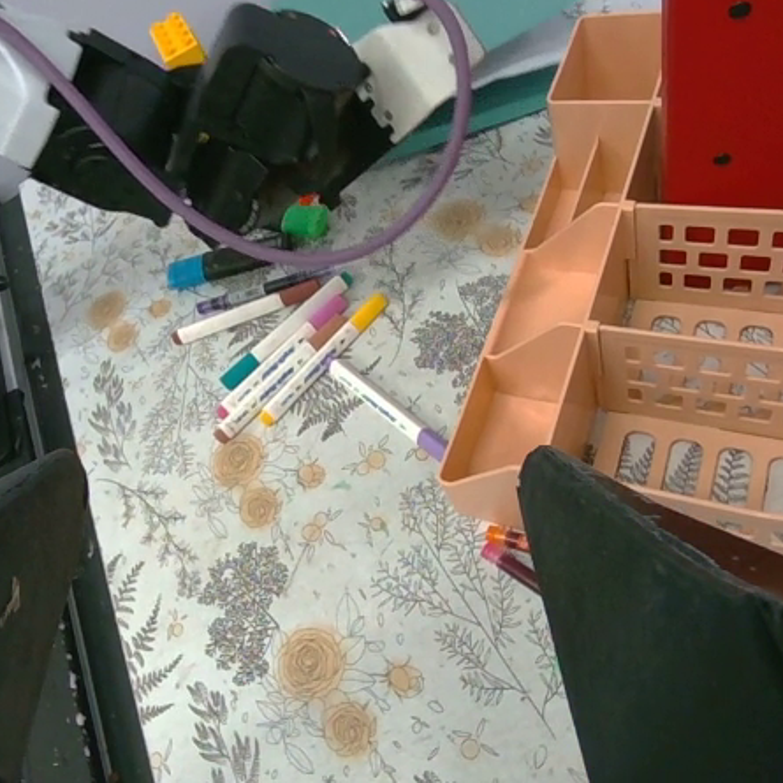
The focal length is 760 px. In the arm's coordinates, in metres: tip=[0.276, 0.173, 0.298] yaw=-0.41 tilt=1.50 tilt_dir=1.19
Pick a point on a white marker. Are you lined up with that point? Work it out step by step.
White marker: pixel (368, 312)
Spot straight below the gripper: (522, 731)
Error right in the image ≈ -0.062 m
Error up in the image ≈ 0.272 m
Image right, in the arm's axes = (cos(yaw), sin(yaw)) = (cos(-0.41), sin(-0.41)) = (0.917, -0.399)
Image up, in the arm's axes = (-sin(yaw), cos(yaw)) = (0.399, 0.917)
Move = error right × image right + error up × image up = -0.062 × (0.917, -0.399) + 0.272 × (0.399, 0.917) = (0.052, 0.274) m
New position = tip + move = (0.276, 0.173) + (0.052, 0.274) = (0.328, 0.447) m
Length of the move = √(0.052² + 0.274²) = 0.279 m
Lined up (within 0.02 m)? 0.279 ≥ 0.02, so no
